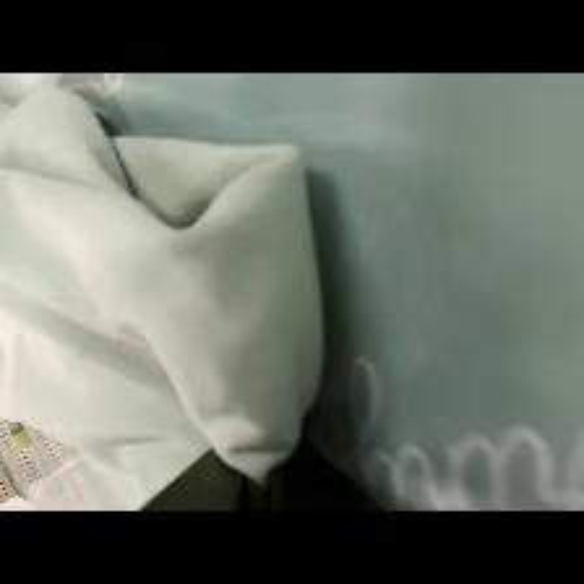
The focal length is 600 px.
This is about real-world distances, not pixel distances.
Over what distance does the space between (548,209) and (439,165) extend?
0.058 ft

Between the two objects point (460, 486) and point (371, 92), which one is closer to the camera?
point (371, 92)

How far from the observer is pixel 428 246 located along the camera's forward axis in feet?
0.327

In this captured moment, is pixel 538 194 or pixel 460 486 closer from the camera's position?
pixel 538 194

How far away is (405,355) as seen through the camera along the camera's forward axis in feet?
0.381

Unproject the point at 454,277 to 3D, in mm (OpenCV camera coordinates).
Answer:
(33, -8, 98)

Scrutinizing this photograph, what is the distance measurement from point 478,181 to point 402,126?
15 millimetres

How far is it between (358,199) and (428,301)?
0.073 feet

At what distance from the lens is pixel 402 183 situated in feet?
0.323

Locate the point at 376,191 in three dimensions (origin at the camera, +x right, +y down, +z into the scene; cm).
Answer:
(2.1, -2.3, 10.4)

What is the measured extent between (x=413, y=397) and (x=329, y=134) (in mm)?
53

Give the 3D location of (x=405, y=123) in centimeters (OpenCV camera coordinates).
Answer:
(2.3, -3.1, 9.2)

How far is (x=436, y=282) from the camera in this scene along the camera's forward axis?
10.2 cm

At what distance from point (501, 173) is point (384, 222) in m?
0.026

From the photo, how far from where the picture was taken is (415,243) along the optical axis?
0.334 ft

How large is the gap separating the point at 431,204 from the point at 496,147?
0.61 inches

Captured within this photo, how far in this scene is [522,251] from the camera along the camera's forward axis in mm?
85

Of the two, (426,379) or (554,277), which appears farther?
(426,379)

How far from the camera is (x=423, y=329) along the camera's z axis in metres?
0.109

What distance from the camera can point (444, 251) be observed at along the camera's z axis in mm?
97

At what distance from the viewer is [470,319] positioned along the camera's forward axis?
0.099 m
